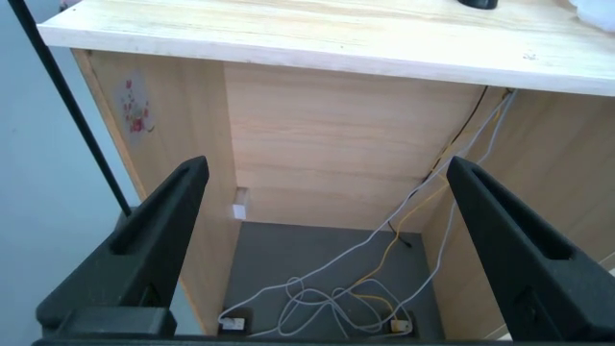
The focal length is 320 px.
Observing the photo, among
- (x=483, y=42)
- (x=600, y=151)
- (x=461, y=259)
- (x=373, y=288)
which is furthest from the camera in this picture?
(x=373, y=288)

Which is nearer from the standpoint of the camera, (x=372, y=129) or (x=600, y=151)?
(x=600, y=151)

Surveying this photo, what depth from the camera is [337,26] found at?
313 mm

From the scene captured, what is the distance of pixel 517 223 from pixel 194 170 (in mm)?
111

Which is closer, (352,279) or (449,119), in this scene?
(449,119)

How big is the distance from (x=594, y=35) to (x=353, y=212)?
35.99 inches

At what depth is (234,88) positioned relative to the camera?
0.864 meters

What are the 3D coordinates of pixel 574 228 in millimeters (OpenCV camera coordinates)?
(526, 98, 631)

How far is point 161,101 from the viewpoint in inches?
19.24

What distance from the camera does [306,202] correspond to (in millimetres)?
1193

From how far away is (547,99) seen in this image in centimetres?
71.6

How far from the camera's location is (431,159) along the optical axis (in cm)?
102.4

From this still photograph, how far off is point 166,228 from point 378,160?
3.215 feet

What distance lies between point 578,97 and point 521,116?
0.478ft

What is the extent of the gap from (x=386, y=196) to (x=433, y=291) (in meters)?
0.377

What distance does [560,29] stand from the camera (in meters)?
0.385

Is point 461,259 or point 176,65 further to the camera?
point 461,259

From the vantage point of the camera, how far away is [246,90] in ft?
2.851

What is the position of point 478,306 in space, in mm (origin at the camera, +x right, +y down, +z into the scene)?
(484, 359, 905)

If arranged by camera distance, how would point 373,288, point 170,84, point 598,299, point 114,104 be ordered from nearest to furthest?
point 598,299
point 114,104
point 170,84
point 373,288

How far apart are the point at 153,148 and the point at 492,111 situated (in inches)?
32.38

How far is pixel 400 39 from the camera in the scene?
0.300 meters

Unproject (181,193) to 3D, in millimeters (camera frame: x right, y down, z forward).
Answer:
(-41, 5, 107)
